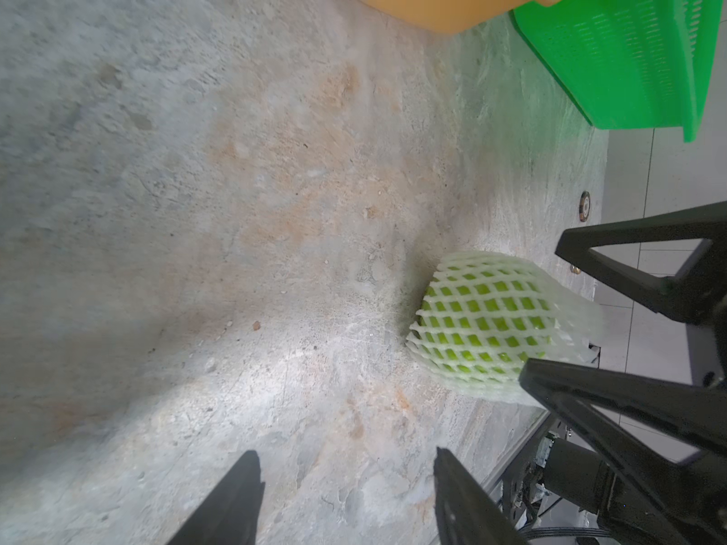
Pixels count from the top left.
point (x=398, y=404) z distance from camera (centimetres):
20.4
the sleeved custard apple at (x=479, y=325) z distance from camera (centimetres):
17.4
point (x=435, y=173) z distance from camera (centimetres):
20.9
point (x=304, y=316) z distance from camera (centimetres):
14.8
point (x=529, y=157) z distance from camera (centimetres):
31.0
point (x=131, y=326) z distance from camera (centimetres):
10.1
